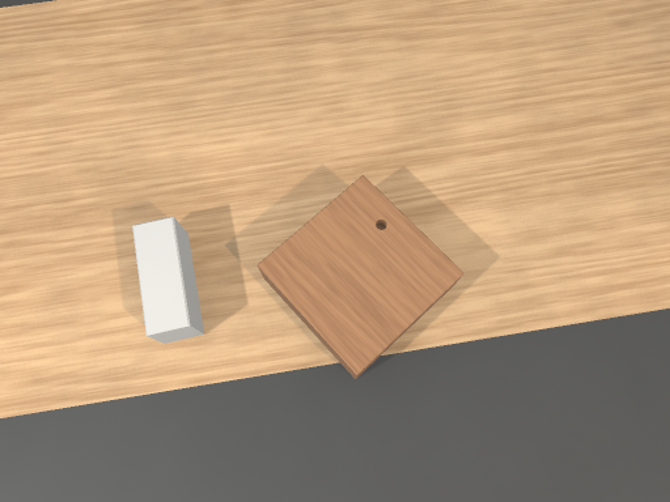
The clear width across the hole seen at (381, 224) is 0.006 meters.
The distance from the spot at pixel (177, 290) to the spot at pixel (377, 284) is 0.095 meters.
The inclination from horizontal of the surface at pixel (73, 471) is 0 degrees.
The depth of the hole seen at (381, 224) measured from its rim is 0.008 meters.
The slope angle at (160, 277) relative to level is 0 degrees.
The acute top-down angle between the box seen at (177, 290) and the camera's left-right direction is 77 degrees.
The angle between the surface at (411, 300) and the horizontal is 0 degrees.
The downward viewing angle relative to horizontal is 73 degrees.
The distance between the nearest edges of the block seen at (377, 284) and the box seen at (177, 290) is 0.036 meters.
